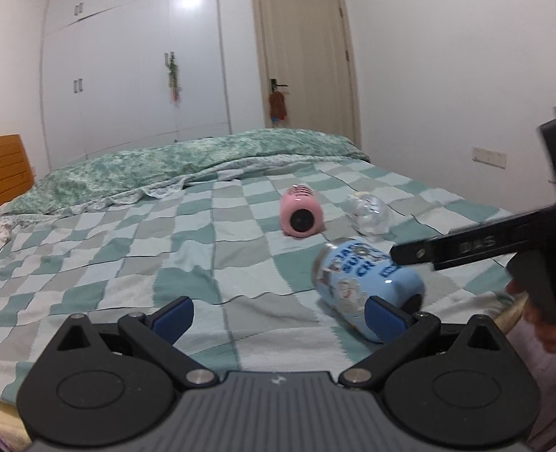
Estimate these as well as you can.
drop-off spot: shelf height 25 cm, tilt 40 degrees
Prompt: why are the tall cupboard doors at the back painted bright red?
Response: they aren't red, the tall doors at the back are white.

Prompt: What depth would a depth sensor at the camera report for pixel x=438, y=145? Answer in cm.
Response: 160

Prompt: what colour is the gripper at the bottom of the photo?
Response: black

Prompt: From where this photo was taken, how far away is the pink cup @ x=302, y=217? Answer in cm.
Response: 50

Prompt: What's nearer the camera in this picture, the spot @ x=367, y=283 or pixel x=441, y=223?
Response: spot @ x=367, y=283

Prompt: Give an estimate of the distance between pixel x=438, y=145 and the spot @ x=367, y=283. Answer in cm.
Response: 183

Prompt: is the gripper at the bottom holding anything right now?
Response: no, its jaws are open with nothing between them.

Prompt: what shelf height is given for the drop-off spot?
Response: 25 cm

